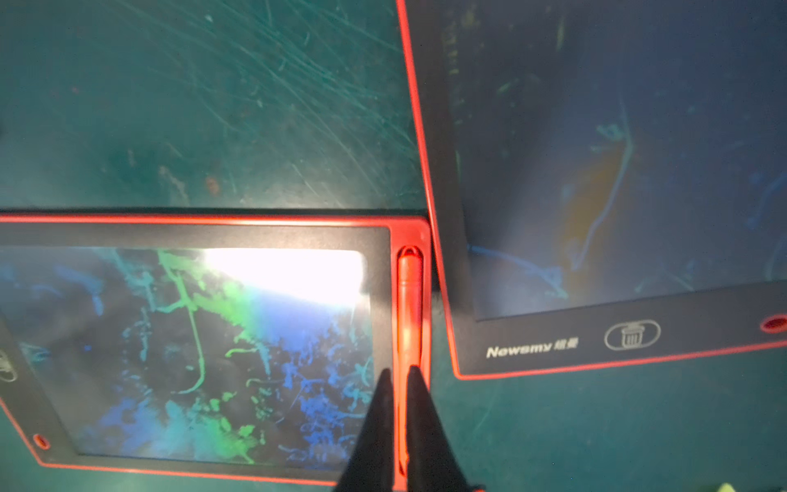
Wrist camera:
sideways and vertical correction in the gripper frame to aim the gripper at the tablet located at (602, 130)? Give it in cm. 6.5 centimetres to the right / 7.5 centimetres up.
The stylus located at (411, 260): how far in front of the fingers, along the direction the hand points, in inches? 1.2 inches.
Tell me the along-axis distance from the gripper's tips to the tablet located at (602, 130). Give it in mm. 35 millimetres.
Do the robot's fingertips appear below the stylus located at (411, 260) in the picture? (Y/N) Y.
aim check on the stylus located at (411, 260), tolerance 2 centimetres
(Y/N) N.
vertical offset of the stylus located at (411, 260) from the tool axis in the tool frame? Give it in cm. 3.2 centimetres up.
